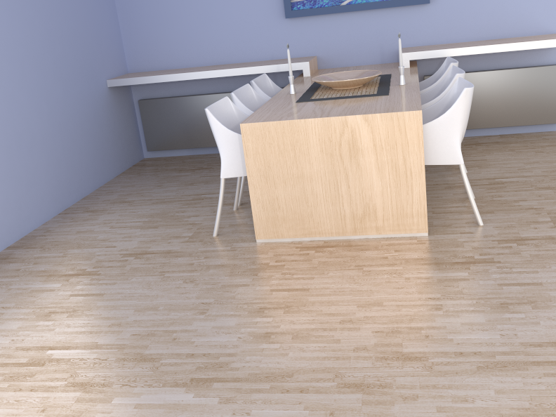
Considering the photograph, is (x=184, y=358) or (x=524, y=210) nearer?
(x=184, y=358)

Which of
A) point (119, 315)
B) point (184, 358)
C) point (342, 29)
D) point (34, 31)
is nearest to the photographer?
point (184, 358)

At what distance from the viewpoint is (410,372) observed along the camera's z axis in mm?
2288

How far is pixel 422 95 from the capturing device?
14.4ft

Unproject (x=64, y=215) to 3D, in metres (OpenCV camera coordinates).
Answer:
(-1.58, 0.05, 4.69)

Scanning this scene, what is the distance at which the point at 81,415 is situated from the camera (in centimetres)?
231

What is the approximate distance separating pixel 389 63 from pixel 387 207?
7.76 feet

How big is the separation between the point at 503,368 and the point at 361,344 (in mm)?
556

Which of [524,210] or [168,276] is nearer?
[168,276]

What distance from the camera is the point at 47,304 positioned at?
3.25 metres

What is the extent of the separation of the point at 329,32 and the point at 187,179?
181 cm

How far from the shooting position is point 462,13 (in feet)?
17.1

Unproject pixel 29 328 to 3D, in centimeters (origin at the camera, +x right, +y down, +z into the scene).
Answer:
(-117, 57, 302)

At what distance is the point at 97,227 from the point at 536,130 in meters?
3.77

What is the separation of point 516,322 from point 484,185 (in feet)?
6.06

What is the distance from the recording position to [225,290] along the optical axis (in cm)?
314

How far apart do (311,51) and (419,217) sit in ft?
8.59

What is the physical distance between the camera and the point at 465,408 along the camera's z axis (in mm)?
2058

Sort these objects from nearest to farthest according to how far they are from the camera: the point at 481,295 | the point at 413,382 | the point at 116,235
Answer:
the point at 413,382 → the point at 481,295 → the point at 116,235

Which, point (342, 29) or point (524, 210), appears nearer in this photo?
point (524, 210)

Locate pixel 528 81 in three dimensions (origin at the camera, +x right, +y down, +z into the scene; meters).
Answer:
(2.15, -1.09, 5.20)

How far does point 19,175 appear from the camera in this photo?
4.32m

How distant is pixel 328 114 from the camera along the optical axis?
3.44m
